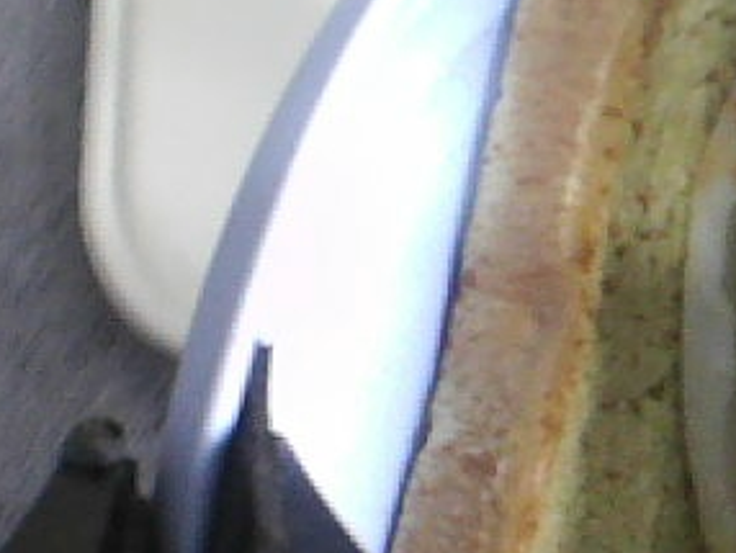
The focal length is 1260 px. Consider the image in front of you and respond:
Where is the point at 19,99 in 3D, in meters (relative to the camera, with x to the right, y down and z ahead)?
(-0.075, -0.038, 0.264)

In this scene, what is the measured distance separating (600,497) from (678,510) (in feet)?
0.04

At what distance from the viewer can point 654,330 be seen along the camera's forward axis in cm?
17.0

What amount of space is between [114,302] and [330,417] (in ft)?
0.42

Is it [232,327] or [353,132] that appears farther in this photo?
[353,132]

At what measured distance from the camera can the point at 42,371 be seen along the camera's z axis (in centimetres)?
25.7

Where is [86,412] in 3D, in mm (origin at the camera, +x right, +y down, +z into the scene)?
(-59, 29, 263)

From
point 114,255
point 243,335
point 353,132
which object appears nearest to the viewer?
point 243,335

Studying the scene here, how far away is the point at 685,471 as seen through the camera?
173mm

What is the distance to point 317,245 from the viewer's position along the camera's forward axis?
0.15 metres

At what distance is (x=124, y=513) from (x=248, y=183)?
1.28 inches

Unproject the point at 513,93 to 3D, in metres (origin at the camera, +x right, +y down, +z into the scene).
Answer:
(0.019, -0.025, 0.174)

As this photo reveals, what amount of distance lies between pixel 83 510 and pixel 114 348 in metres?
0.18

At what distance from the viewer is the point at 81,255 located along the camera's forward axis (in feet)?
0.88

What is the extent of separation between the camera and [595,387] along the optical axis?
164 millimetres

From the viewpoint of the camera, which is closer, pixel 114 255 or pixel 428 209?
pixel 428 209

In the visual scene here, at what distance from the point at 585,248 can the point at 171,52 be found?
0.16 m

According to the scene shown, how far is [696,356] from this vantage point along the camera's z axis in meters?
0.17

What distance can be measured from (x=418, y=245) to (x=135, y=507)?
2.78 inches

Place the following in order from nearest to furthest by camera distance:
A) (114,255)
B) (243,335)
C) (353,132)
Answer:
(243,335)
(353,132)
(114,255)

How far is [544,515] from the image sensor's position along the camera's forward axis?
16.0cm

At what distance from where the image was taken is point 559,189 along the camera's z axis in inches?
6.55

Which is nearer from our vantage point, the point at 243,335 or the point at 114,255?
the point at 243,335
